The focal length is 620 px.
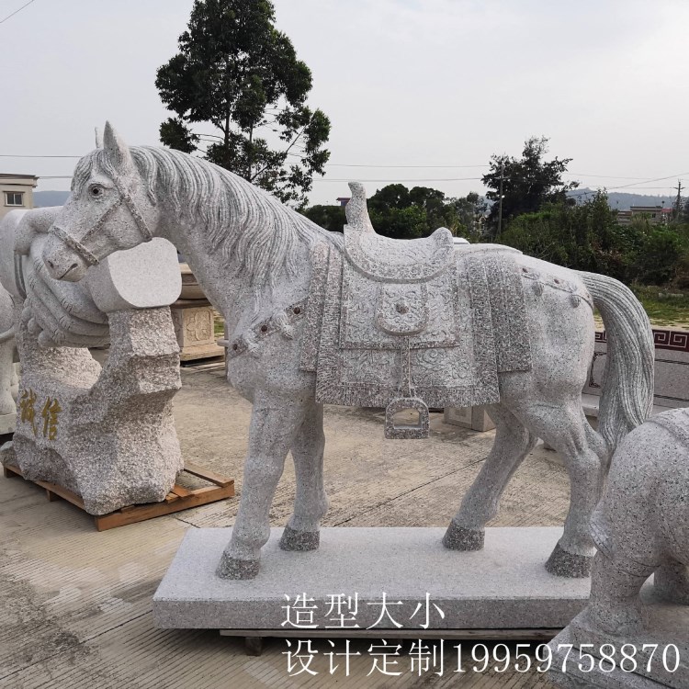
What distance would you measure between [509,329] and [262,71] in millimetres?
10854

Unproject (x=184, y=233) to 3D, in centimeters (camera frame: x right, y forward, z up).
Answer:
(-54, 209, 37)

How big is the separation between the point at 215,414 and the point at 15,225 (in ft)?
7.97

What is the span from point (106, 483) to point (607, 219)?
52.2 feet

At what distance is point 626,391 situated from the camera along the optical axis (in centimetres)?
217

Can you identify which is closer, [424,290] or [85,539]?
[424,290]

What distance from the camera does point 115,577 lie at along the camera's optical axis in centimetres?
268

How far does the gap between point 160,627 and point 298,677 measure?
522mm

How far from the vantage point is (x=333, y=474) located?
3947mm

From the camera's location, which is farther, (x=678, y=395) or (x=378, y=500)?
(x=678, y=395)

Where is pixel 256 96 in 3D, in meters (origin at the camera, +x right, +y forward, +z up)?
(-1.59, 11.23, 4.50)

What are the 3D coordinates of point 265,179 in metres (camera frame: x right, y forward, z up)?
(-1.56, 12.17, 3.24)

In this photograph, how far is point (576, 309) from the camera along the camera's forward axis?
6.88 ft

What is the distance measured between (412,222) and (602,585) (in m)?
17.2

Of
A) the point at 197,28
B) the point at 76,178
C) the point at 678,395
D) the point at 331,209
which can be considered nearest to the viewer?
the point at 76,178

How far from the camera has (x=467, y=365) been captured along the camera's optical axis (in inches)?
81.0

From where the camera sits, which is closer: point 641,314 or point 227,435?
point 641,314

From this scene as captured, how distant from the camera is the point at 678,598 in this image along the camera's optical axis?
1808mm

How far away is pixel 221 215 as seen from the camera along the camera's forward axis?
2.05 m

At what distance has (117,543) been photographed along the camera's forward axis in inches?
118

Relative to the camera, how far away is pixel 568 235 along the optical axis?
52.1ft

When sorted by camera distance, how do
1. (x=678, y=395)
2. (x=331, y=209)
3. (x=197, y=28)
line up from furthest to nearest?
1. (x=331, y=209)
2. (x=197, y=28)
3. (x=678, y=395)

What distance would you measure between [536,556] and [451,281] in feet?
3.82
